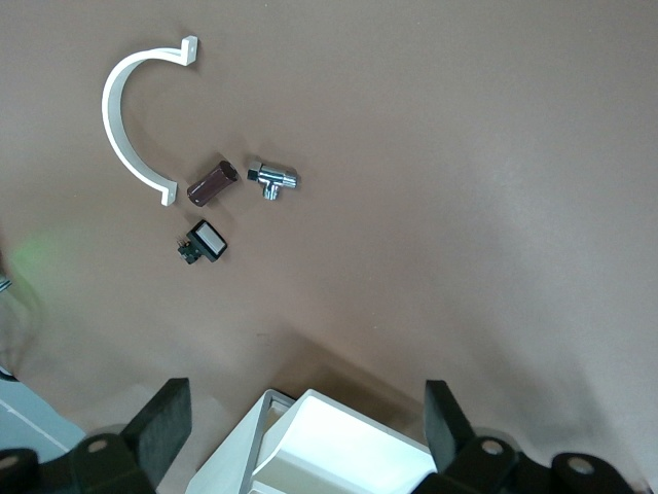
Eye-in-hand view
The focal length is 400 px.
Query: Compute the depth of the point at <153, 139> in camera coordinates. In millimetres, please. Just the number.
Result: 485
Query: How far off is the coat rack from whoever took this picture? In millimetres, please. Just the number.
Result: Not in this picture.
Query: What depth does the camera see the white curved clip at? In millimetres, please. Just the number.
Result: 460
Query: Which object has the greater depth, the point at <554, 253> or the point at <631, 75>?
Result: point at <554, 253>
